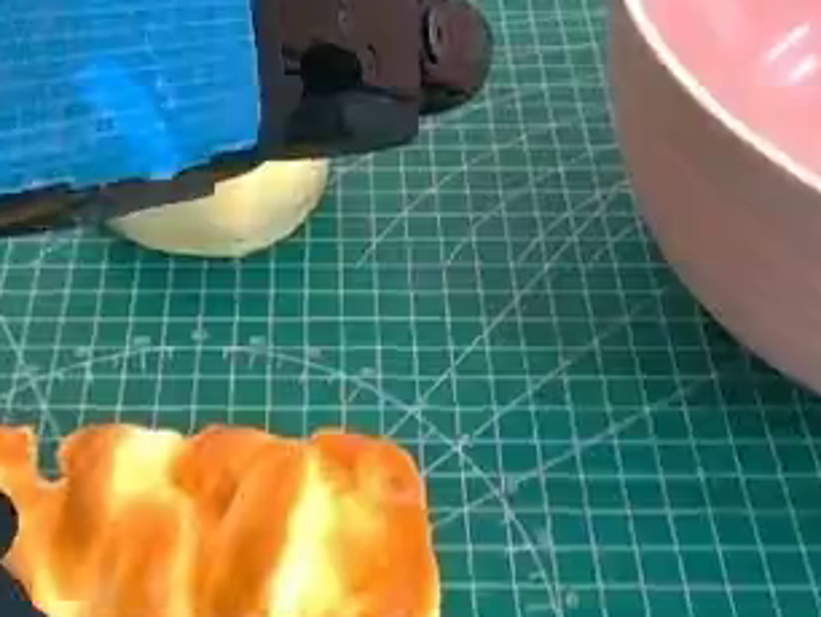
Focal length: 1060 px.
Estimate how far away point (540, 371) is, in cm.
28.0
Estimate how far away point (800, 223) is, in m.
0.19
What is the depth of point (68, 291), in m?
0.30
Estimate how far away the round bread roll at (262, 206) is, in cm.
30.7
